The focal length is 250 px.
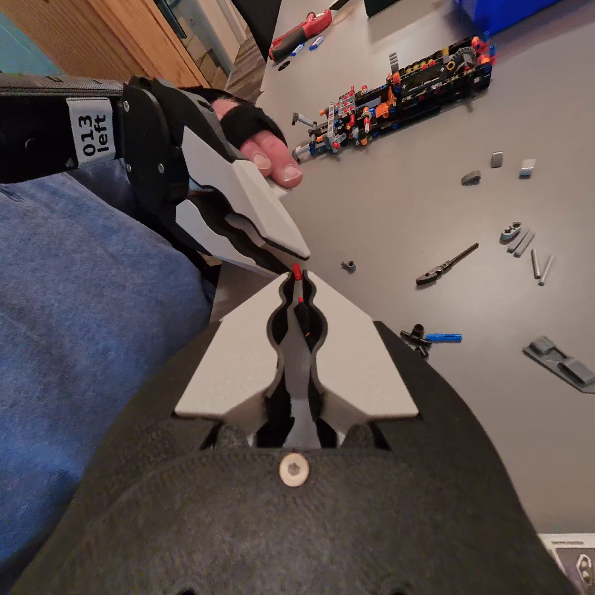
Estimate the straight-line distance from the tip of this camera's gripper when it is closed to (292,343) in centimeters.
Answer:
12.2

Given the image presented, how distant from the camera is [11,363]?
0.192 m

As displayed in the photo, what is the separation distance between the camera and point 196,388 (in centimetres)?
6.9

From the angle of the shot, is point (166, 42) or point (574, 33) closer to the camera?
point (574, 33)

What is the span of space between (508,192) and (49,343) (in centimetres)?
42.1

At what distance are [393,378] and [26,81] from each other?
218 mm

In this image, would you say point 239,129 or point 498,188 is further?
point 498,188

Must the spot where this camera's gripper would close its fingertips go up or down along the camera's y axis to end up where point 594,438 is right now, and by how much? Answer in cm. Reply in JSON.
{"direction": "down", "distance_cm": 9.3}

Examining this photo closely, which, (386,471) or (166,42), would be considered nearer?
(386,471)

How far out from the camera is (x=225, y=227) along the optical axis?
171 mm

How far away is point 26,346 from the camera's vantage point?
0.660 feet

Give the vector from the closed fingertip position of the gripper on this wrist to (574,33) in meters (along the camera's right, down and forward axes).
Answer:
(0.291, -0.262, 0.110)

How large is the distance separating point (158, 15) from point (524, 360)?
33.54 inches

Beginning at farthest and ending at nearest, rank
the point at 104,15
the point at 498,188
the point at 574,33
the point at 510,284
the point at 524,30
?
1. the point at 104,15
2. the point at 524,30
3. the point at 574,33
4. the point at 498,188
5. the point at 510,284

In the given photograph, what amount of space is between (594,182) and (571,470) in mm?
210

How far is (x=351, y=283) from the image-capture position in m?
0.255

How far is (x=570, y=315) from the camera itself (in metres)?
0.167

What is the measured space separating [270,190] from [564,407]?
21.8 centimetres

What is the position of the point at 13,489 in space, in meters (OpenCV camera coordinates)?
(-0.206, 0.139, 0.181)

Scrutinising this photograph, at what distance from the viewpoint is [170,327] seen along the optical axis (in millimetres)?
292

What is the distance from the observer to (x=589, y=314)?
0.163 metres

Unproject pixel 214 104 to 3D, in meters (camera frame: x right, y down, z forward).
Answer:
(-0.059, -0.137, 0.177)

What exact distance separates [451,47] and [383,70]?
119 millimetres

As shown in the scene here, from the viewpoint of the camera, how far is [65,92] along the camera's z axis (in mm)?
137

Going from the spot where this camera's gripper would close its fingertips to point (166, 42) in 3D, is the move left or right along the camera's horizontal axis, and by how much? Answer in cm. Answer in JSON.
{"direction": "left", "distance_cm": 27.9}

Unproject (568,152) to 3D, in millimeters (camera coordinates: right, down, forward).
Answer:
(231, -124, 213)

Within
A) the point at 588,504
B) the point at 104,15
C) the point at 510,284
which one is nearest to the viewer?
the point at 588,504
